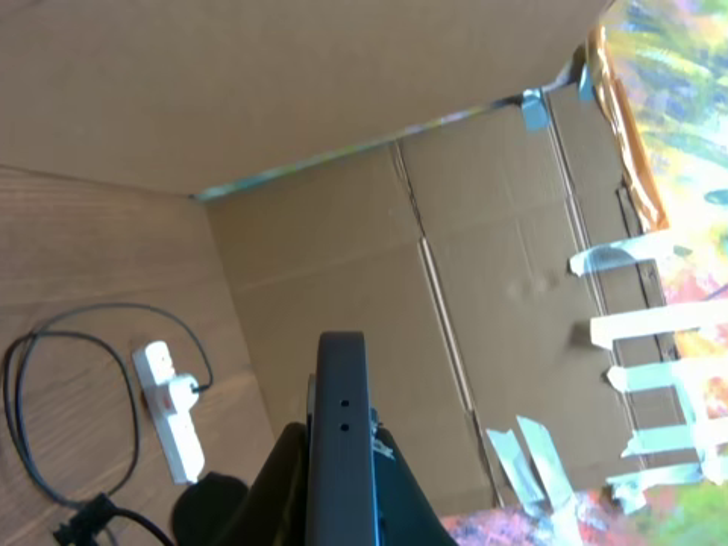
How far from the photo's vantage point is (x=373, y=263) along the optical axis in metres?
1.04

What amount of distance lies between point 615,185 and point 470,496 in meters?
0.71

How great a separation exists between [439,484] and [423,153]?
27.75 inches

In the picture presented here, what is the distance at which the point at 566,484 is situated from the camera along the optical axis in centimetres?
105.0

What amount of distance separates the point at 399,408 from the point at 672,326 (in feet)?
1.89

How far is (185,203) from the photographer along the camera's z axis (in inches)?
39.01

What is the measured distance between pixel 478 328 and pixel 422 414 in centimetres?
22.1

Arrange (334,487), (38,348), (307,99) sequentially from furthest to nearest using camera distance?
(307,99), (38,348), (334,487)

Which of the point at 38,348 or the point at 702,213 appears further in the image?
the point at 702,213

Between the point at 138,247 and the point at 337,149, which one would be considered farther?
the point at 337,149

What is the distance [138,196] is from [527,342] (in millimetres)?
793

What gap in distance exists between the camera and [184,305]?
877mm

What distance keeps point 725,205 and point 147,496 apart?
114.1 cm

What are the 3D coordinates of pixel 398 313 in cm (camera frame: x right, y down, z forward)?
(7.1, 8.4, 104.4)

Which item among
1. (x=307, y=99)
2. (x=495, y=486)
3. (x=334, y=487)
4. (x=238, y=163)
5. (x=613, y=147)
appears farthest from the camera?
(x=495, y=486)

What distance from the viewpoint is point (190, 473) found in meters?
0.71

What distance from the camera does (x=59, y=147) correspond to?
55.8cm

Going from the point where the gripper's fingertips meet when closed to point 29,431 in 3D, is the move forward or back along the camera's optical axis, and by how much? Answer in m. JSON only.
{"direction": "forward", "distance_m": 0.398}

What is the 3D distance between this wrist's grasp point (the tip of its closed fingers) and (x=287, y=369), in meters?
1.02

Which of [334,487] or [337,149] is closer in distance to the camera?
[334,487]

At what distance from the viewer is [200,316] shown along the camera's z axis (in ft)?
3.03

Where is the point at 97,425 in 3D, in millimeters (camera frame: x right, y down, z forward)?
(-326, 186, 587)

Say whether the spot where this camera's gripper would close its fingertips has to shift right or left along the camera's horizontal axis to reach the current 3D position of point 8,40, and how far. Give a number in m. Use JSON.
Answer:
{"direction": "left", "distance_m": 0.257}

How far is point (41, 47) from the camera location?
371 mm

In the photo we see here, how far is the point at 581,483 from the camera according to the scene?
3.435 feet

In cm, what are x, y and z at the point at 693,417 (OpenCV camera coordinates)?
(67.2, 29.5, 102.0)

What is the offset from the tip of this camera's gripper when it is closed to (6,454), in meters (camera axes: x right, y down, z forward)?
(-0.343, 0.143, 0.367)
